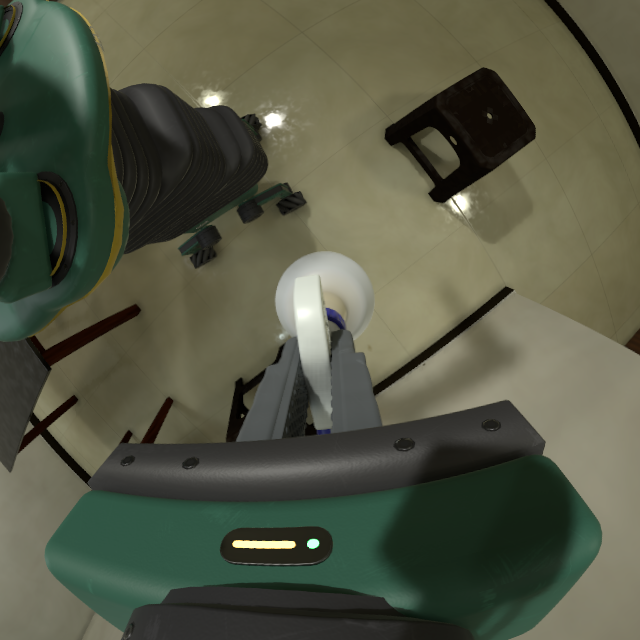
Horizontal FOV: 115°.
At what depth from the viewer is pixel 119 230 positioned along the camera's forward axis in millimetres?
297

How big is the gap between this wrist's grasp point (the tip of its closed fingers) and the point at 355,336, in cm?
11.0

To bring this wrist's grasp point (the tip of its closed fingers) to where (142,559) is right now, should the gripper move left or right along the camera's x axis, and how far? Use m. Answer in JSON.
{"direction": "left", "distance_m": 0.032}

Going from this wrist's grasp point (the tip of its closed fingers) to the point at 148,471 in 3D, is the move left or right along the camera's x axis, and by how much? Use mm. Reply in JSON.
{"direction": "left", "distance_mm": 43}

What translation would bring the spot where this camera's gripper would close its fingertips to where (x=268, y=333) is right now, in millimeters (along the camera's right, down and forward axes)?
(-247, 46, 1324)

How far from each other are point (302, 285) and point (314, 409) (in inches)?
2.43

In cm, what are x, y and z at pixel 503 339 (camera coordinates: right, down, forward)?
(73.3, 7.8, 112.9)

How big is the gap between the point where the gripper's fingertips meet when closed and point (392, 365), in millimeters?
1413

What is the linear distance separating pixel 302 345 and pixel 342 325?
5.8 centimetres

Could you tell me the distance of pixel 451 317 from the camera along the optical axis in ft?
4.77

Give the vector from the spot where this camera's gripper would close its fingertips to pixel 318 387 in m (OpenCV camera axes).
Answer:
(-0.002, 0.013, -0.036)

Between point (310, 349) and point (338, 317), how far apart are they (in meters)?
0.07

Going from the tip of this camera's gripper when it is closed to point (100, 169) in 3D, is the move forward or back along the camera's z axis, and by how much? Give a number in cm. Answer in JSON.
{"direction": "forward", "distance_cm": 6.7}

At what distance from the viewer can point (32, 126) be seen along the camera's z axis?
21.0 centimetres

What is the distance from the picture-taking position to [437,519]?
0.139 feet

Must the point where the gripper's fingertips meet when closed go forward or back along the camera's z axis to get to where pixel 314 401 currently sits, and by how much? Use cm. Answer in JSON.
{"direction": "back", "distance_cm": 3.3}

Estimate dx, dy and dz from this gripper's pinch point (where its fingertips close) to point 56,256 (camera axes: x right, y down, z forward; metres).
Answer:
(-0.281, -0.086, 0.068)

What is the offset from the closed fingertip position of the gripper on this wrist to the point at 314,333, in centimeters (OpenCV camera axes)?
(-0.3, -1.3, -3.9)

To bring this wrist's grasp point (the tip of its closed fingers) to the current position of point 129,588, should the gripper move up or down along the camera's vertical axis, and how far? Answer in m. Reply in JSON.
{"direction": "down", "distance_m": 0.027}

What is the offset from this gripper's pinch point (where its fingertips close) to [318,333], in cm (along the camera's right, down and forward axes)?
(-0.2, -1.3, -3.9)
